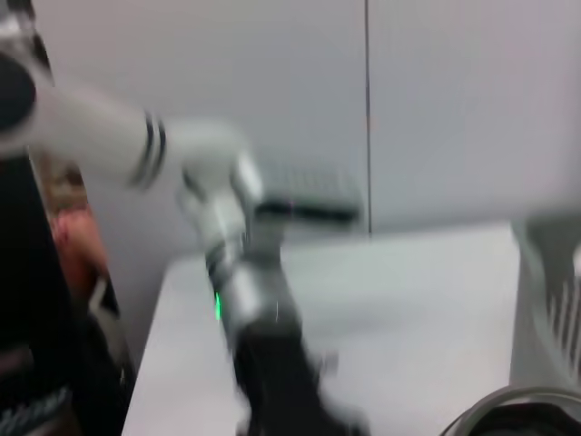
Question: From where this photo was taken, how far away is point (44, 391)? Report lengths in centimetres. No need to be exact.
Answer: About 78 centimetres

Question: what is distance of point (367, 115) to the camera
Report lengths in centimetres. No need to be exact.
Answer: About 73 centimetres

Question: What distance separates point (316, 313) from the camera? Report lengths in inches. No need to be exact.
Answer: About 26 inches

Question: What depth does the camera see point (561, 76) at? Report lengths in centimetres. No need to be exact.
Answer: About 73 centimetres

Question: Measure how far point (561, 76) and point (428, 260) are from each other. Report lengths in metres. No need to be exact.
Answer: About 0.30 metres

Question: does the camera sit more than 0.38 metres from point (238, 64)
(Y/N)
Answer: Y

